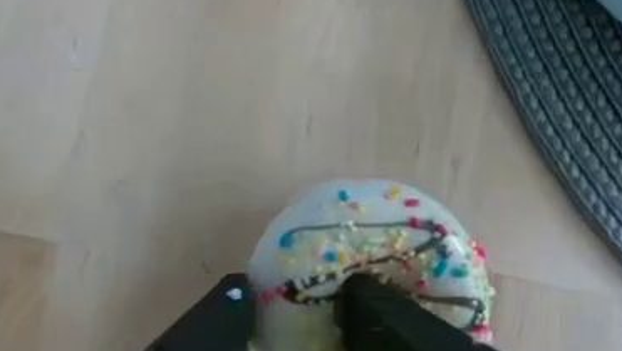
Query: What depth would a depth sensor at the camera report for the surface at (503, 291)?
Result: about 125 millimeters
Query: Camera-to-surface at (418, 0) range?
Result: about 129 millimeters
Query: How far away from the viewer does the surface at (476, 151) sit?
Result: about 127 millimeters
Query: Find the distance between the surface at (480, 308) and the camera.
Result: about 101 millimeters
Query: How far is the surface at (466, 88) from where the picture was taken?
Result: about 128 millimeters
